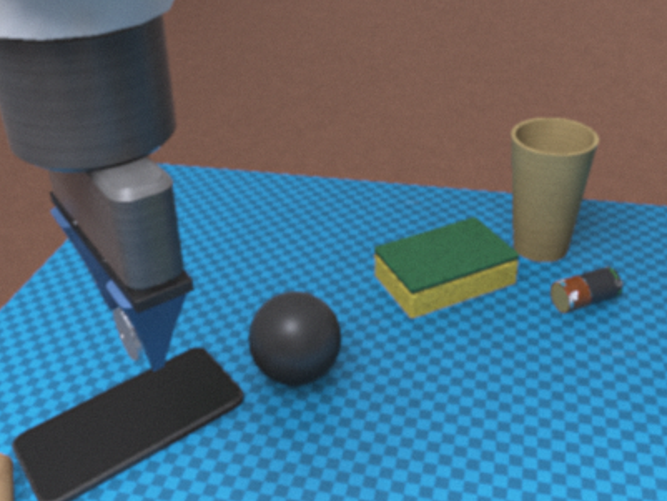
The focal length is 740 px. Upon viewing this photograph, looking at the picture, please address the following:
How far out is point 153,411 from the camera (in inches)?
20.33

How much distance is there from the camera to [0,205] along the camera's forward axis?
2.529 m

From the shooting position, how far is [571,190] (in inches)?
23.63

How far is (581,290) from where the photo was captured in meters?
0.580

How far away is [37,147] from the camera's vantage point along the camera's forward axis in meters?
0.260

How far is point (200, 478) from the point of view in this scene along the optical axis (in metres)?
0.480

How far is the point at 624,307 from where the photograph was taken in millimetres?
596

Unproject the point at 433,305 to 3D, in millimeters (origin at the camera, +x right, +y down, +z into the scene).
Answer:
(80, 43, 595)

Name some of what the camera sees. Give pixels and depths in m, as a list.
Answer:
- battery [586,290]: 0.581 m
- phone [123,426]: 0.507 m

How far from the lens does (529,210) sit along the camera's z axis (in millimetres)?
621
